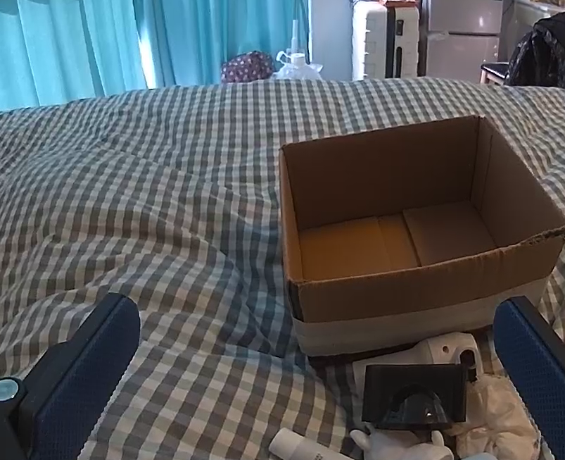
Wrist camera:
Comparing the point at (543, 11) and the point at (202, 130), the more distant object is the point at (543, 11).
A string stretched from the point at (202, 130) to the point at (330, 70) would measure 185 cm.
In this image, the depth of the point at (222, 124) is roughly 65 cm.
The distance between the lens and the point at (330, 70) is 229 cm.
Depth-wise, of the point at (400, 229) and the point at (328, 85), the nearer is the point at (400, 229).
